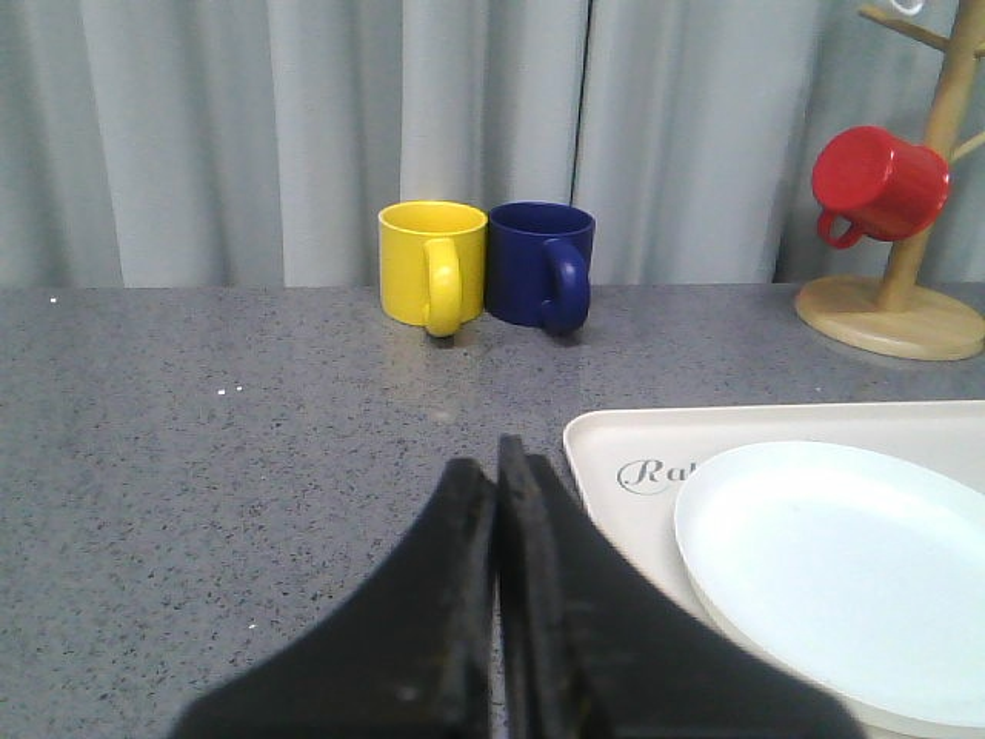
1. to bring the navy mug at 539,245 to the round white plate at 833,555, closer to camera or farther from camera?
closer
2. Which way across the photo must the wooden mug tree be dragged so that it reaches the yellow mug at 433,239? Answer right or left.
left
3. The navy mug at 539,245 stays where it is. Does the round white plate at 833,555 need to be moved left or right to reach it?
left
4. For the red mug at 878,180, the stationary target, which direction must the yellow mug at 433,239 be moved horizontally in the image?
right
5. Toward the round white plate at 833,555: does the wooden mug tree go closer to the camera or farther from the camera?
closer
